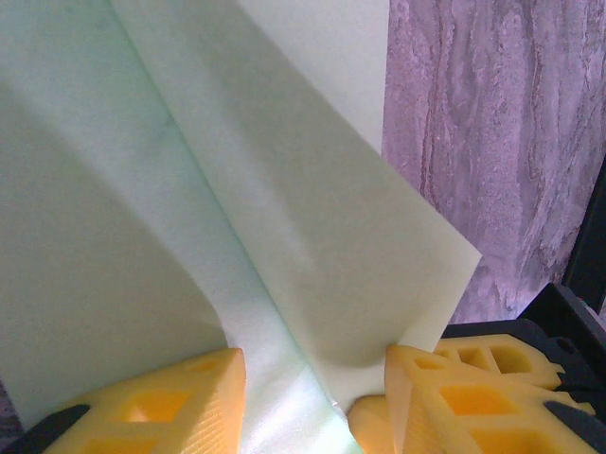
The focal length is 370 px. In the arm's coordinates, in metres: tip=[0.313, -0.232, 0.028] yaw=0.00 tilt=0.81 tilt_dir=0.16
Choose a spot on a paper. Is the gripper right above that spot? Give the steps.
Paper: at (363, 269)
Where the gripper would land: (275, 342)
Gap right in the picture ≈ 0.017 m
Gap up in the picture ≈ 0.022 m
Picture right, in the arm's axes = (cos(yaw), sin(yaw)) = (cos(0.00), sin(0.00)) = (1.000, 0.000)
Picture up, in the arm's axes = (-sin(yaw), cos(yaw)) = (0.000, 1.000)
Move = gap right × picture right + gap up × picture up = 0.017 × (1.000, 0.000) + 0.022 × (0.000, 1.000) = (0.017, 0.022) m
Target = tip + move = (0.313, -0.232) + (0.017, 0.022) = (0.330, -0.210) m
Distance to move = √(0.017² + 0.022²) = 0.028 m
Lined up (within 0.02 m)? 0.028 ≥ 0.02, so no
